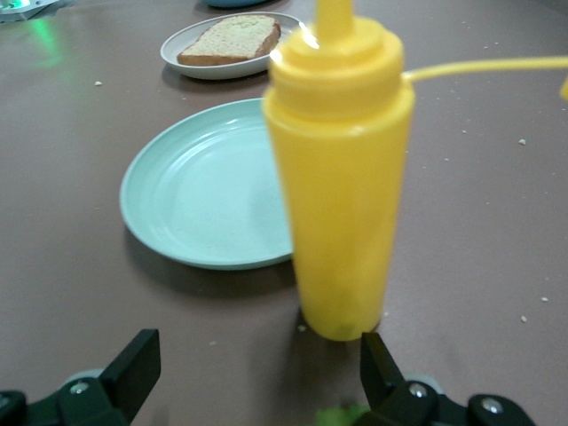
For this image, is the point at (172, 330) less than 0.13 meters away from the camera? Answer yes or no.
no
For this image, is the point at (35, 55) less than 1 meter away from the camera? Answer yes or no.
yes
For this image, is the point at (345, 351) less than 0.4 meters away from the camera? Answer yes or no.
yes
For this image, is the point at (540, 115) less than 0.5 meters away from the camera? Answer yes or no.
yes
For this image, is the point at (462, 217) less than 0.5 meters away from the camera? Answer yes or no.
yes
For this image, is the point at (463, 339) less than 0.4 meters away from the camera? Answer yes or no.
yes
